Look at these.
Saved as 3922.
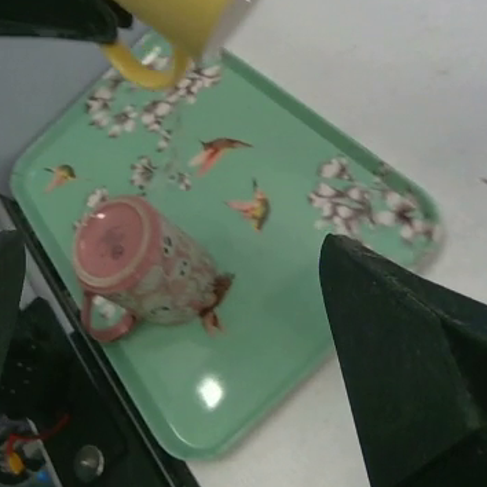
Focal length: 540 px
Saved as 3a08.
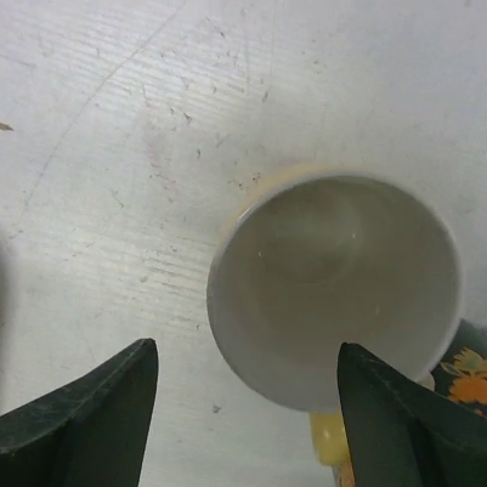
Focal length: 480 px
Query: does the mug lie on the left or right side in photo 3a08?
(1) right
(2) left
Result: 1
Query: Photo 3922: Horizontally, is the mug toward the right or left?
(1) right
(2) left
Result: 2
